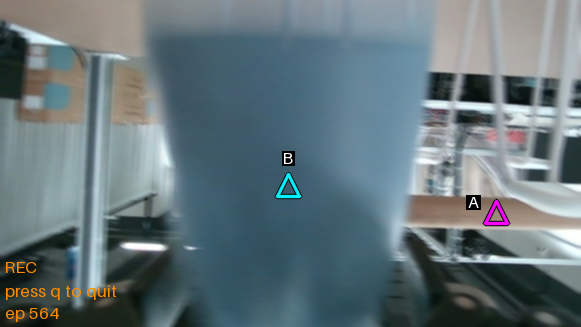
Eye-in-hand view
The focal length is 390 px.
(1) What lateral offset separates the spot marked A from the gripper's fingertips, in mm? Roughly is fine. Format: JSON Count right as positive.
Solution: {"right_mm": 84}
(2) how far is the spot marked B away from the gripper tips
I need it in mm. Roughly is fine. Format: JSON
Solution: {"answer_mm": 71}
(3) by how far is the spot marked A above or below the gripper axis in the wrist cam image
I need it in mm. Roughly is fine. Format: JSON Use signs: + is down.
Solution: {"down_mm": -23}
